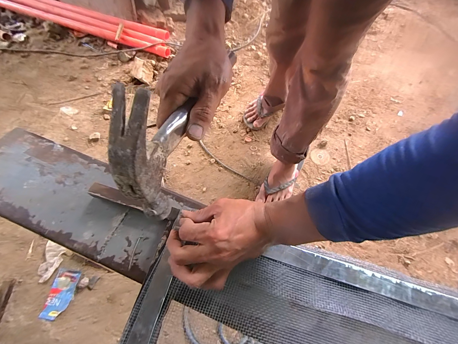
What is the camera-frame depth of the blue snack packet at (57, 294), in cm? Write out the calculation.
Edge pixels: (71, 269), (49, 321)
True span across the line of sight: about 17.2 cm
Apparent span = sqrt((71 - 49)^2 + (321 - 269)^2) = 56 px
Focal length: about 210 px
Distance from the camera = focal length * true span / apparent span = 210 * 17.2 / 56 = 64.5 cm
